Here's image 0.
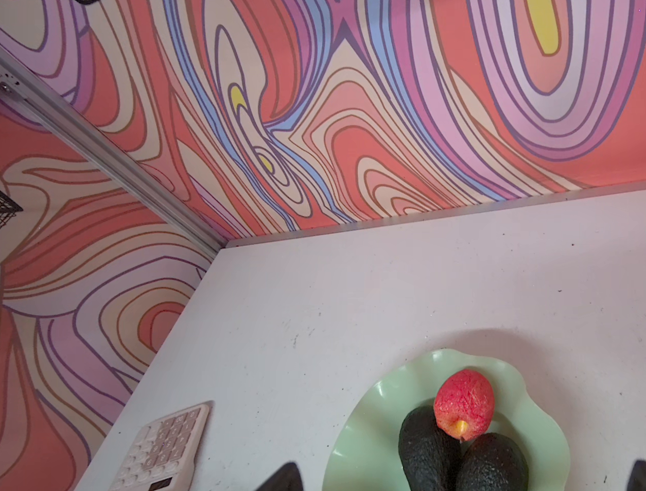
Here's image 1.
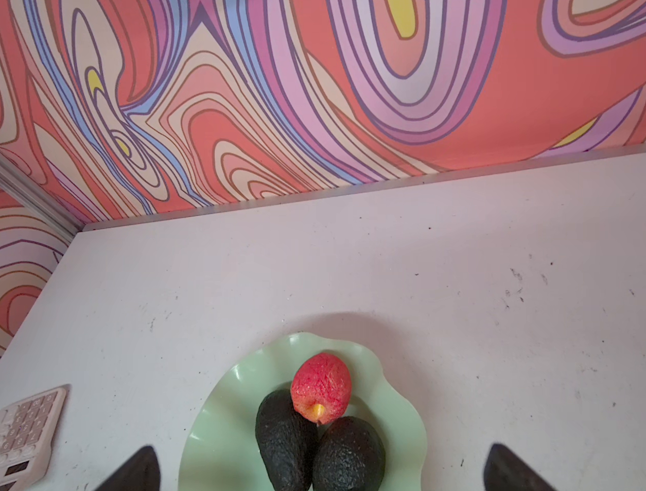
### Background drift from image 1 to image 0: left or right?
right

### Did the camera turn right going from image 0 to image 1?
yes

